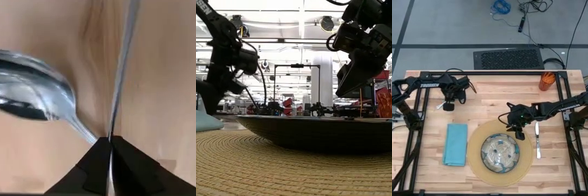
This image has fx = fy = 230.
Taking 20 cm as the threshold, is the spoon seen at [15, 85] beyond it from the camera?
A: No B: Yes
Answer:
A
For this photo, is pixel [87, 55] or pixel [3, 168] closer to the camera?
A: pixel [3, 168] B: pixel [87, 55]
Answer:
B
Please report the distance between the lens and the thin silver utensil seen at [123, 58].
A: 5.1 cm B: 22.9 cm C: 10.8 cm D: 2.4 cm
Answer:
C
